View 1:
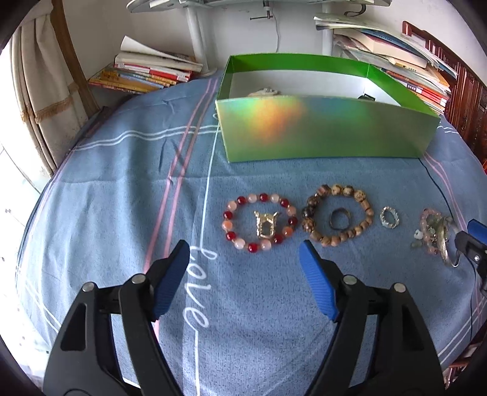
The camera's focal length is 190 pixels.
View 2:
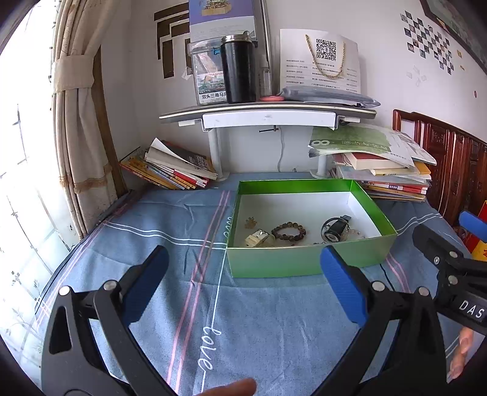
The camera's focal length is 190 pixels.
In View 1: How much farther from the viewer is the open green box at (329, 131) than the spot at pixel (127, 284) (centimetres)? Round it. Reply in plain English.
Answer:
The gap is 10 cm.
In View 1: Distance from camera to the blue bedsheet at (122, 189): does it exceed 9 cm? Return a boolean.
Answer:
true
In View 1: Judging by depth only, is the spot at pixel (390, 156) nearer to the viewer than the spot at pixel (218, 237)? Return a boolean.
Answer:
false
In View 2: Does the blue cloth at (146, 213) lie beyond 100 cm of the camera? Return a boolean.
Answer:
false
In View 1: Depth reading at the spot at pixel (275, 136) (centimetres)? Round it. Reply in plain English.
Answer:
The spot at pixel (275, 136) sits about 17 cm away.
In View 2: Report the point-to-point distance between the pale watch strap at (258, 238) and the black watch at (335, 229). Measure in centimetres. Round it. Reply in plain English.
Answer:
About 15 cm apart.
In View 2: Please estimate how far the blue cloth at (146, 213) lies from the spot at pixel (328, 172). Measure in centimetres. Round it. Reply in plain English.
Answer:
The distance is about 57 cm.
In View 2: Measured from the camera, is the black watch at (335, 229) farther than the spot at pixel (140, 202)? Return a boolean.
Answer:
false
